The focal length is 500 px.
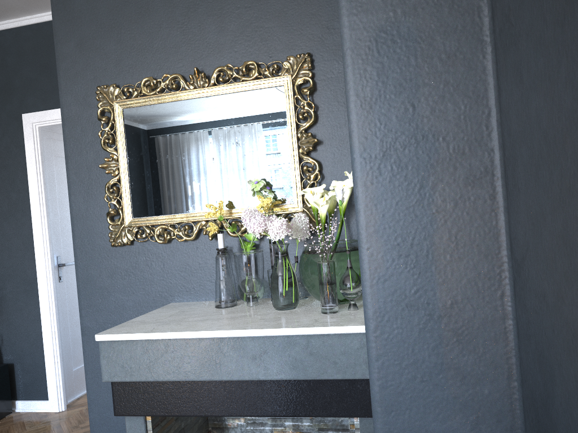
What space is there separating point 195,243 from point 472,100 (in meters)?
1.59

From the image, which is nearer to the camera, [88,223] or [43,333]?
[88,223]

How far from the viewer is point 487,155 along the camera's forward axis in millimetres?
1004

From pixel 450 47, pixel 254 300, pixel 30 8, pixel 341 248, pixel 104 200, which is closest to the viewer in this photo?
pixel 450 47

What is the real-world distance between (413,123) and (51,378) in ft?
12.2

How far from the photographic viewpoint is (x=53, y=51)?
148 inches

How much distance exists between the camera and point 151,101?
2.32 metres

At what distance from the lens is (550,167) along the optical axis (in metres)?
0.69

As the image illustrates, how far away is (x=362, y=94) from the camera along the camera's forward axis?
106 cm

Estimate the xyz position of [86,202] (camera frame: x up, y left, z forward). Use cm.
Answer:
(11, 99, 245)

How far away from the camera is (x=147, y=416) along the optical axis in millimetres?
1763

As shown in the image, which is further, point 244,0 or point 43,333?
point 43,333

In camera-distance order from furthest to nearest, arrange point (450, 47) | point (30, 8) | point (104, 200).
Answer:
point (30, 8)
point (104, 200)
point (450, 47)

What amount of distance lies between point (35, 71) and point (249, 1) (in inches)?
92.2

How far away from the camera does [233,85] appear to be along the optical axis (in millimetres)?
2227

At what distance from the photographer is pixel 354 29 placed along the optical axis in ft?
3.46

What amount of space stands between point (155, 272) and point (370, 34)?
1676 mm

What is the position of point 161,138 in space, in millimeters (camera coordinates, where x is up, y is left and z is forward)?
(398, 594, 2327)

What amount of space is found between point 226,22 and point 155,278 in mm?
1227

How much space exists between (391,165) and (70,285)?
12.3ft

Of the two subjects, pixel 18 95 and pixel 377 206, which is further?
pixel 18 95

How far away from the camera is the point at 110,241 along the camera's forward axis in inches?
93.9

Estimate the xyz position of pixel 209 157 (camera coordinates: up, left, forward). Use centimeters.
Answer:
(31, 36, 228)
